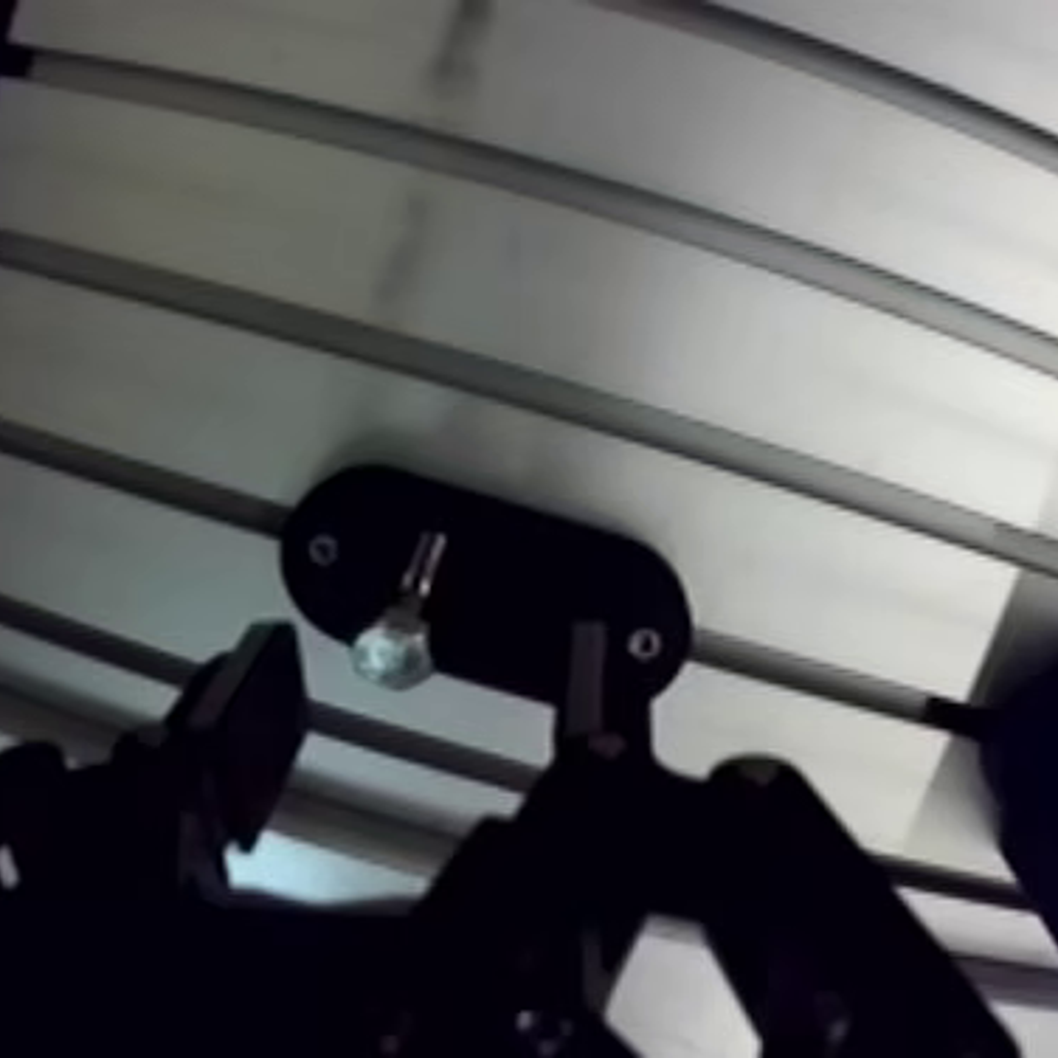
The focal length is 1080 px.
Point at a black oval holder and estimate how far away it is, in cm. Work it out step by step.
Position in the image: (538, 575)
Opposite edges: (281, 530), (689, 651)
Apparent size = √((689 - 281)² + (651 - 530)²) = 426 px
True size ≈ 10.4 cm
Distance from the camera = focal length · true size / apparent size = 1080 · 10.4 / 426 = 26.4 cm
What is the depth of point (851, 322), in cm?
25.3
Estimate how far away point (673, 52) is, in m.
0.23
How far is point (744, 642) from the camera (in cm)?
28.2
